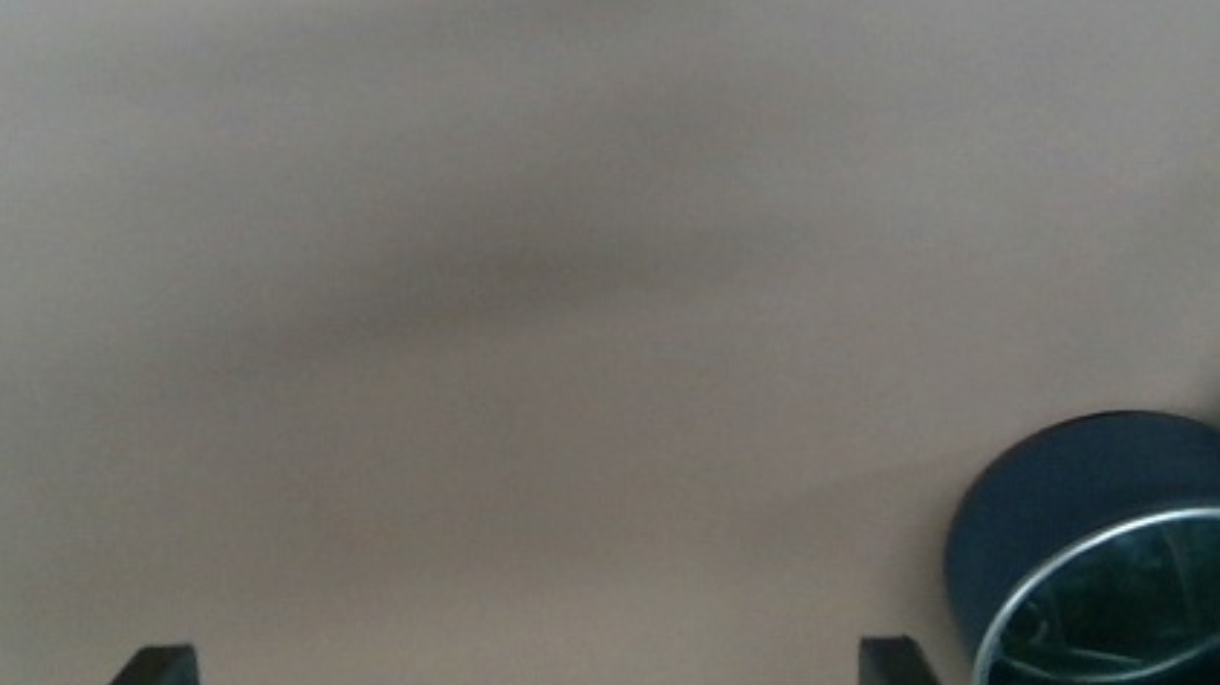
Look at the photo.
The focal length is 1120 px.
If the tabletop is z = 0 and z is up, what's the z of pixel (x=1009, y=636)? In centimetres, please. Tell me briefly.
Its height is 7.8 centimeters.
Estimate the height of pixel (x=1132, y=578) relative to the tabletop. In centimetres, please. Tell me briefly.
It's 6.5 centimeters up.
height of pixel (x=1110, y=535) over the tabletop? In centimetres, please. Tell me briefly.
Its height is 7.6 centimeters.
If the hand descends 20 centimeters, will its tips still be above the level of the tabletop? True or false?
true
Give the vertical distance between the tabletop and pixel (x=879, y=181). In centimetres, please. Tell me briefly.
It's 0.0 centimeters up.
